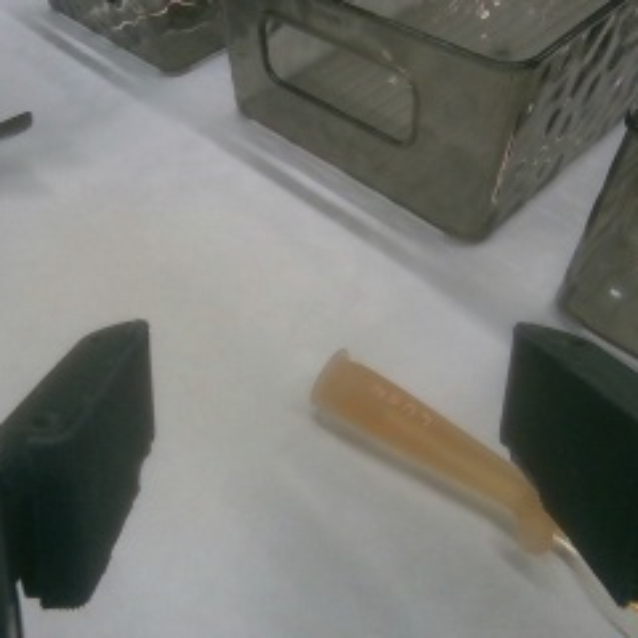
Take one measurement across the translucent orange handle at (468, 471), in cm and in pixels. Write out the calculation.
Physical size ≈ 7.8 cm
Opposite edges: (322, 373), (556, 531)
Apparent size = sqrt((556 - 322)^2 + (531 - 373)^2) = 282 px
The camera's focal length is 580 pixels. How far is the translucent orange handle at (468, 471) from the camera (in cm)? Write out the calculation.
Distance from the camera = focal length * physical size / apparent size = 580 * 7.8 / 282 = 16.0 cm
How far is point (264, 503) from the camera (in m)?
0.175
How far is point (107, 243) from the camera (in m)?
0.250
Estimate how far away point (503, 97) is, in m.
0.179
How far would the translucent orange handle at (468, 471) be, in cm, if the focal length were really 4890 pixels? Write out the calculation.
Distance from the camera = focal length * physical size / apparent size = 4890 * 7.8 / 282 = 135.3 cm
